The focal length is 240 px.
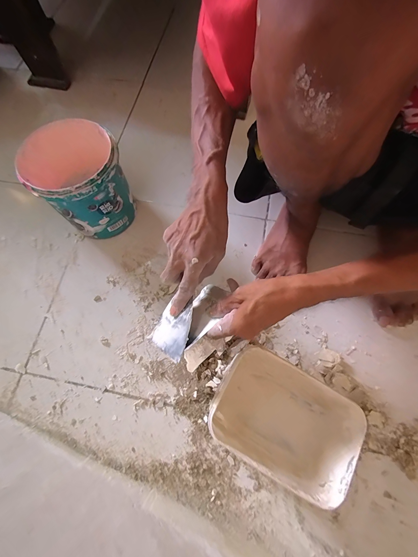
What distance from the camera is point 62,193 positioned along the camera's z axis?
385 mm

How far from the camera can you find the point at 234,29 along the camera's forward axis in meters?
0.215

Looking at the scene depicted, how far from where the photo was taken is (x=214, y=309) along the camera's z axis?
33.8cm

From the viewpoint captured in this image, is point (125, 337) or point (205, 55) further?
point (125, 337)

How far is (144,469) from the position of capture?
0.393m

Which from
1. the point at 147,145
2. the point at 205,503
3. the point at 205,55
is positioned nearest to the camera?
the point at 205,55

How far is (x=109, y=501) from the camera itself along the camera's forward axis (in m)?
0.320

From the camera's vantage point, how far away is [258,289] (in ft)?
0.968

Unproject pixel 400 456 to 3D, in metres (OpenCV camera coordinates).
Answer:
(0.303, 0.281, 0.386)

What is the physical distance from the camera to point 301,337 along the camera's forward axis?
45.7 centimetres

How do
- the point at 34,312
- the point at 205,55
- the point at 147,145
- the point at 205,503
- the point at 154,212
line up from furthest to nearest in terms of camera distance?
the point at 147,145, the point at 154,212, the point at 34,312, the point at 205,503, the point at 205,55

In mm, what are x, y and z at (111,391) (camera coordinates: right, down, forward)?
(-173, 201, 433)

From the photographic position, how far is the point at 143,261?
514mm

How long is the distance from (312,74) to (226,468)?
1.597ft

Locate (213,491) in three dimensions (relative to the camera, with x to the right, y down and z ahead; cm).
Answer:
(0.7, 33.2, 38.0)

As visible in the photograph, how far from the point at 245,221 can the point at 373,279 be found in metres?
0.318

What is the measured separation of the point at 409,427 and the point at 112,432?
49.2cm

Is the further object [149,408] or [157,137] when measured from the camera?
[157,137]

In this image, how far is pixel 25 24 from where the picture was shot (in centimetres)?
68.0

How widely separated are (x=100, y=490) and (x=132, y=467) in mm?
64

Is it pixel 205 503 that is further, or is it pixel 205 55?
pixel 205 503

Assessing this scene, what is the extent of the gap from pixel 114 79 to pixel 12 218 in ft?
2.043

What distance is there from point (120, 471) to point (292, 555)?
0.924 ft
